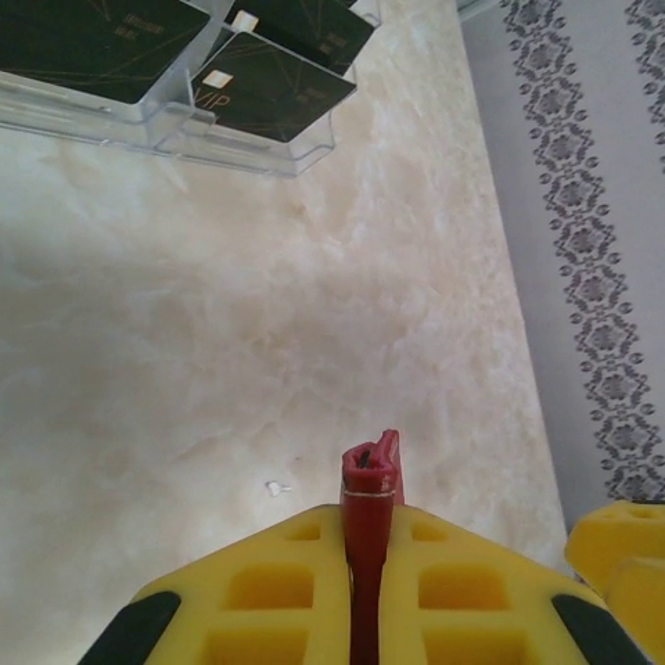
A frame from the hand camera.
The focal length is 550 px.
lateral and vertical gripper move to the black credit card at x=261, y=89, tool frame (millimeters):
48 to the left and 65 up
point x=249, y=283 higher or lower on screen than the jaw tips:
higher
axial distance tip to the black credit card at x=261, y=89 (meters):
0.205
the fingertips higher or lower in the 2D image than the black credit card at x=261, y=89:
lower
